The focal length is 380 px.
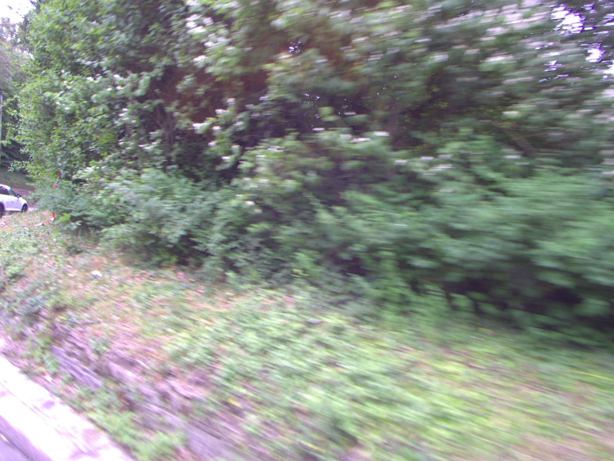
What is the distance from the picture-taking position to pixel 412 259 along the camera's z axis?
2.94m

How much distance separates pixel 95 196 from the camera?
18.0 feet

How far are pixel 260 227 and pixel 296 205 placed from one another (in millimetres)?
424

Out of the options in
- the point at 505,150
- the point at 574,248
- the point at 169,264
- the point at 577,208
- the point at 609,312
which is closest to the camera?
the point at 574,248

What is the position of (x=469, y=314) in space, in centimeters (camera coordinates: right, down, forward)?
(113, 56, 263)

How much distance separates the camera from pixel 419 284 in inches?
122

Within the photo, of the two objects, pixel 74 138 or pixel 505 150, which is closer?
pixel 505 150

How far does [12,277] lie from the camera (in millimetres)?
4359

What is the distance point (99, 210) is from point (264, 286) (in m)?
2.91

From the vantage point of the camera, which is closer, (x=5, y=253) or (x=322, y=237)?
(x=322, y=237)

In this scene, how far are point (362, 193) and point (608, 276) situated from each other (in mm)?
1992

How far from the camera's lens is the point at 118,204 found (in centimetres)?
538

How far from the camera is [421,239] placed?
112 inches

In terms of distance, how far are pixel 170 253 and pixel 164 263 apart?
0.19 meters

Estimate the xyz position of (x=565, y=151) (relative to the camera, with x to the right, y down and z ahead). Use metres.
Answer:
(2.12, -0.62, 3.14)

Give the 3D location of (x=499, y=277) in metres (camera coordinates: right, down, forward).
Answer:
(1.27, 0.30, 2.51)

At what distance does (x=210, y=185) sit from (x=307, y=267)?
2373 millimetres

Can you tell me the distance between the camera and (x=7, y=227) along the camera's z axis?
740 cm

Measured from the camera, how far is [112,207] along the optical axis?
196 inches

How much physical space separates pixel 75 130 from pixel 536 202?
6666mm

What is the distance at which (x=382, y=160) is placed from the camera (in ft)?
10.1

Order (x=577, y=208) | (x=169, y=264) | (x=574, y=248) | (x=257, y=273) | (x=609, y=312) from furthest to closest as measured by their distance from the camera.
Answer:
(x=169, y=264), (x=257, y=273), (x=577, y=208), (x=609, y=312), (x=574, y=248)

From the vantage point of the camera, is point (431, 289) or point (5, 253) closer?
point (431, 289)
